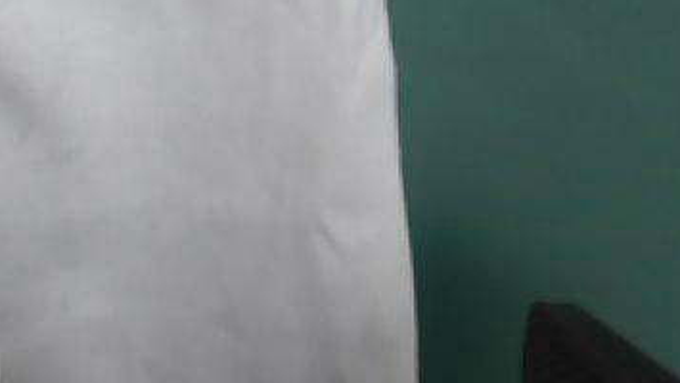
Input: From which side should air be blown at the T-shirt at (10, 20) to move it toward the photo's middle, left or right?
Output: left
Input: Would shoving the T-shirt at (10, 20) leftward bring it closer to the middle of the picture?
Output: no
